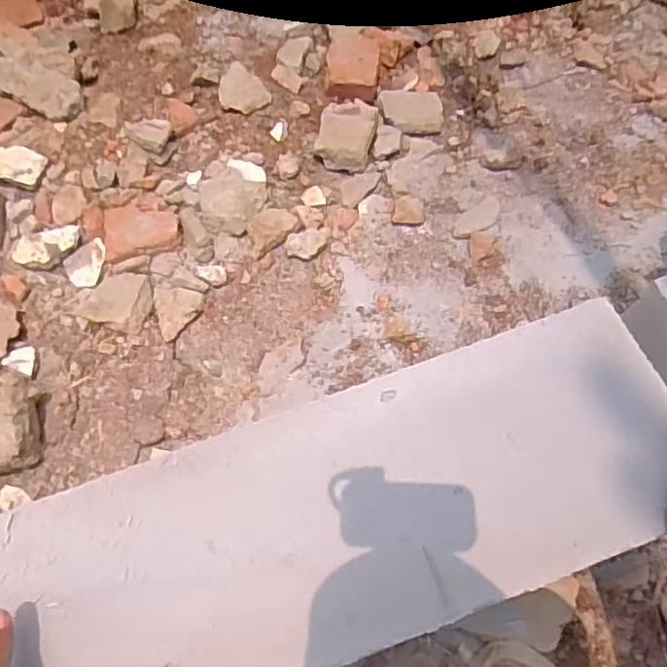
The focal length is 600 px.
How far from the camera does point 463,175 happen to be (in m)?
0.84

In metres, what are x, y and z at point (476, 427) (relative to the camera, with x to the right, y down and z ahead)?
(0.120, 0.079, 0.499)

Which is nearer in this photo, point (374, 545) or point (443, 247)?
point (374, 545)

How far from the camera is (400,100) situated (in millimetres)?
880

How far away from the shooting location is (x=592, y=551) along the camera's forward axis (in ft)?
1.46

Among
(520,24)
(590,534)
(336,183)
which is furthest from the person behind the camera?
(520,24)

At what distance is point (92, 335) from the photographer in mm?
766

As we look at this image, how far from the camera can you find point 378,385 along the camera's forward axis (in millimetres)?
513

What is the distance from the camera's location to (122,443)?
28.48 inches

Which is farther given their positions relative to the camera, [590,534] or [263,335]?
[263,335]

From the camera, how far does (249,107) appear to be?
2.914 ft

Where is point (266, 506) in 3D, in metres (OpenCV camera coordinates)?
(-0.053, 0.138, 0.476)

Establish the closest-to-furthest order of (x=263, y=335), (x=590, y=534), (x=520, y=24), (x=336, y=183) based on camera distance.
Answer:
(x=590, y=534) → (x=263, y=335) → (x=336, y=183) → (x=520, y=24)

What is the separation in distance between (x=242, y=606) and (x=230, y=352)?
14.16 inches

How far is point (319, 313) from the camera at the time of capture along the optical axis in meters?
0.76

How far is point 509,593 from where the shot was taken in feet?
1.43

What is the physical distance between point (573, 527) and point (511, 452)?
7.1 centimetres

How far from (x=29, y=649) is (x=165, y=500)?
0.14m

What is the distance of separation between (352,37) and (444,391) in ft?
2.12

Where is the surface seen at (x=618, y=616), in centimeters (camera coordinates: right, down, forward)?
(29.1, 28.9, 60.6)

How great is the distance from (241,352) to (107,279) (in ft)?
0.71

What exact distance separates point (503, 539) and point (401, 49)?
74.9cm
